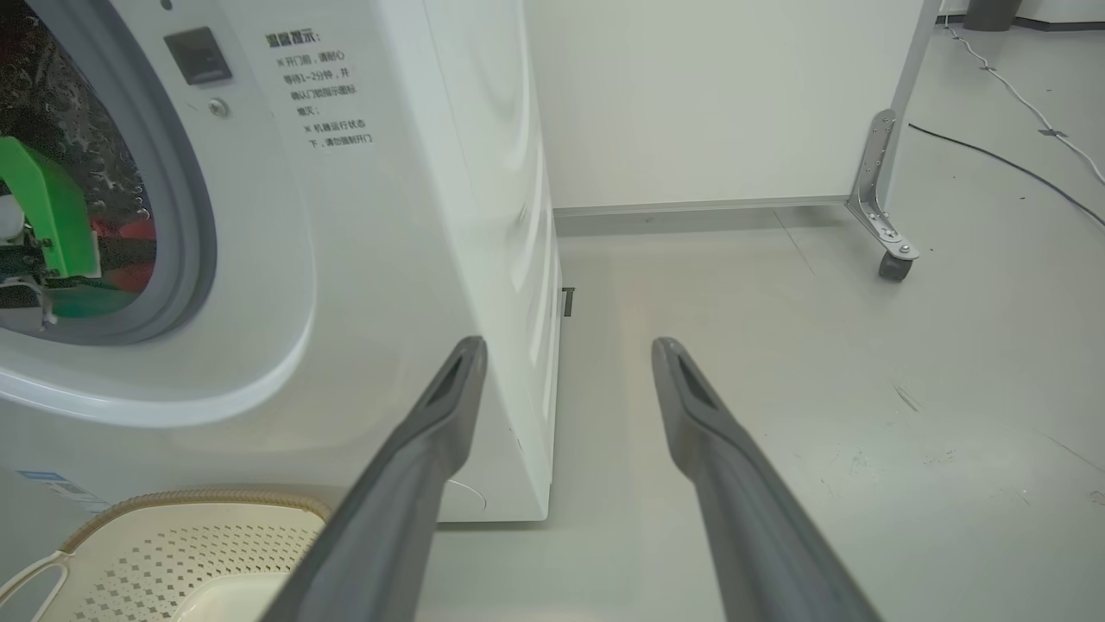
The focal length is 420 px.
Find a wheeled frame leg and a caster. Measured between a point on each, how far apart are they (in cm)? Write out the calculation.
Wheeled frame leg: pixel (865, 206), depth ≈ 75.8 cm
Caster: pixel (895, 266), depth ≈ 67.1 cm
Difference across the image ≈ 12.8 cm
Depth difference = 75.8 - 67.1 = 8.7 cm
Total distance = sqrt(difference across the image^2 + depth difference^2) = sqrt(12.8^2 + 8.7^2) = 15.5 cm
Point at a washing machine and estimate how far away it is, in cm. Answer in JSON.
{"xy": [289, 141], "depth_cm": 18.8}
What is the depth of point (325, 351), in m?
0.274
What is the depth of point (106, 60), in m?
0.179
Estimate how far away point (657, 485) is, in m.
0.479
